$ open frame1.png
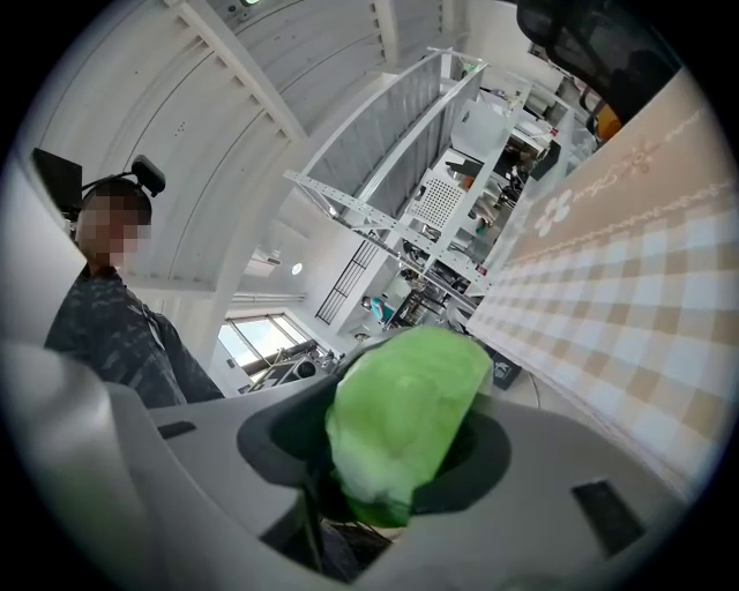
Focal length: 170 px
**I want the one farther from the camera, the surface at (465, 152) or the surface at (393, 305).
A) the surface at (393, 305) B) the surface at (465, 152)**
A)

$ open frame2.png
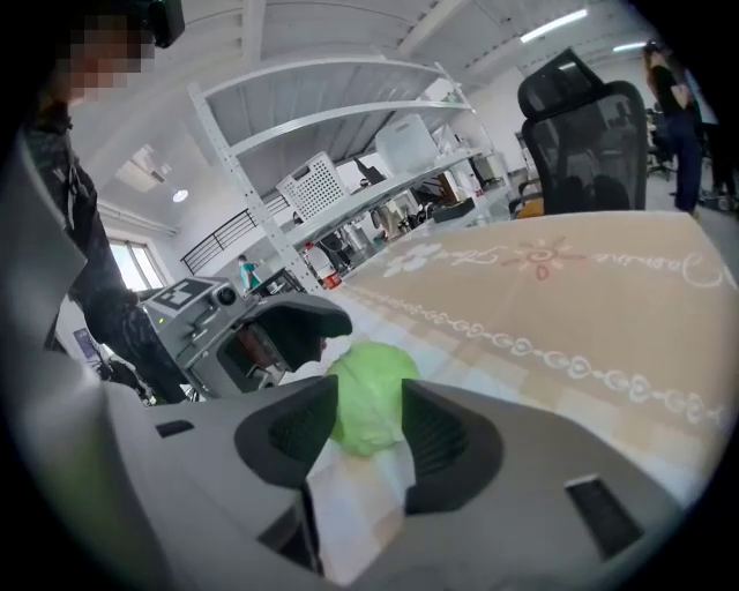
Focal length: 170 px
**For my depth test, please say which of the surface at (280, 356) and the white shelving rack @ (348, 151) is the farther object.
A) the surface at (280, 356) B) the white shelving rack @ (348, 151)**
B)

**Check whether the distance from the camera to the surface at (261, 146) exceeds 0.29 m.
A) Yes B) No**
A)

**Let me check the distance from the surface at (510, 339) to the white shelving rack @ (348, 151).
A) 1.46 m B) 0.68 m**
A)

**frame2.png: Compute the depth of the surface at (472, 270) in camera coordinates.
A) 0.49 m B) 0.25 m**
B)

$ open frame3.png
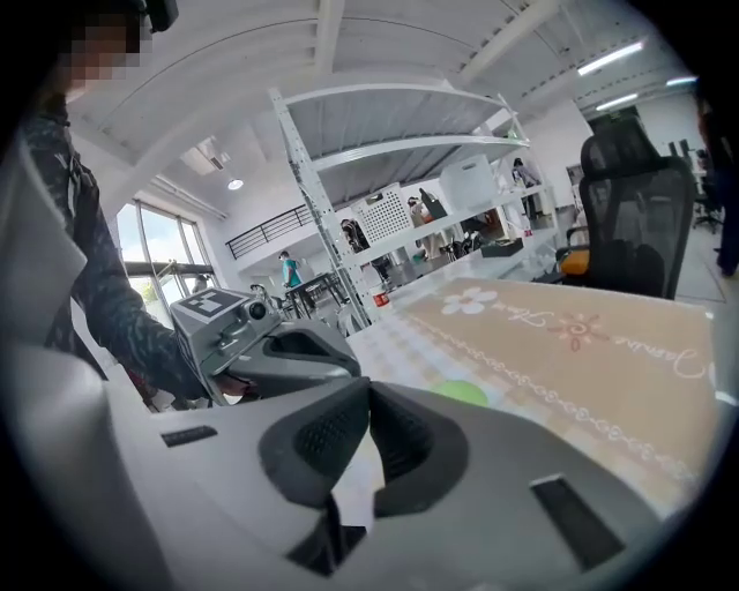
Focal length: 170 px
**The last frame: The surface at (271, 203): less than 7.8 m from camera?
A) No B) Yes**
B)

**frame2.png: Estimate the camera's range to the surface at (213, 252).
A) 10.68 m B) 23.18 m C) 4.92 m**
C)

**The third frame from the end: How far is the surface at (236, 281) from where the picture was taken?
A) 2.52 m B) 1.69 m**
B)

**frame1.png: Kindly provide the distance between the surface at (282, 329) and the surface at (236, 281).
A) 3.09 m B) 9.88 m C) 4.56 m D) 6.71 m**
C)

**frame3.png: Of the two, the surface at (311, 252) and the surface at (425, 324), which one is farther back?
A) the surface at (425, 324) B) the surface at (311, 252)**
B)

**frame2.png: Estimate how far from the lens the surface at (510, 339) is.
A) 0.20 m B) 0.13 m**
B)

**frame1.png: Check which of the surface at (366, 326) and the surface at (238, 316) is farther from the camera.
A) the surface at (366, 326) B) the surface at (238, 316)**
A)

